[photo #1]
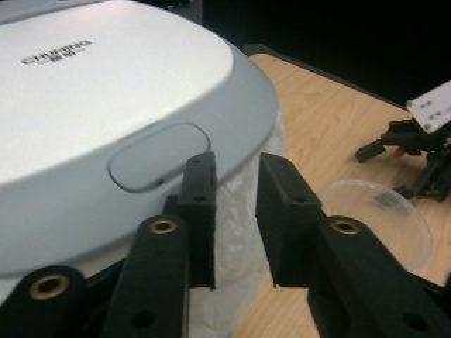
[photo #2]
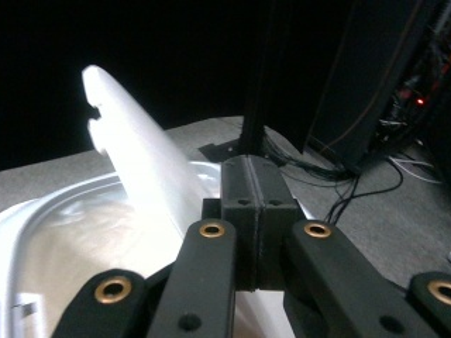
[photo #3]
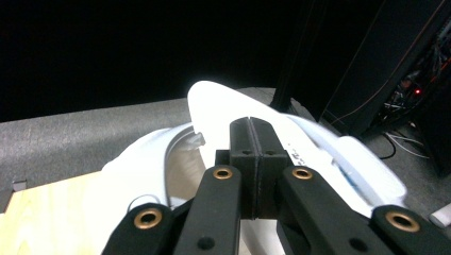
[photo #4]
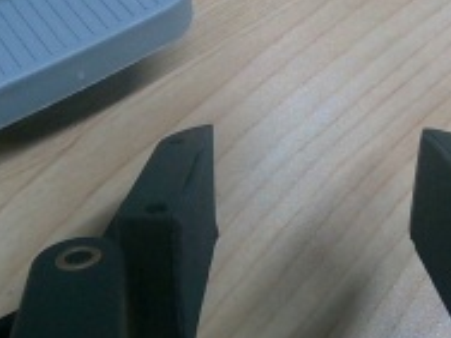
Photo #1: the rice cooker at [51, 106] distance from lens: 134 mm.
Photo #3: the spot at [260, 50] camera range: 1424 mm.
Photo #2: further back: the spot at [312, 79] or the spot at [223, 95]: The spot at [223, 95].
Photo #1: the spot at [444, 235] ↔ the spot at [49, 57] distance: 458 mm.
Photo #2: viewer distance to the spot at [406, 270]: 1198 mm.
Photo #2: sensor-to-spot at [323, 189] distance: 1526 mm.
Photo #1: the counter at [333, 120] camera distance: 542 mm.
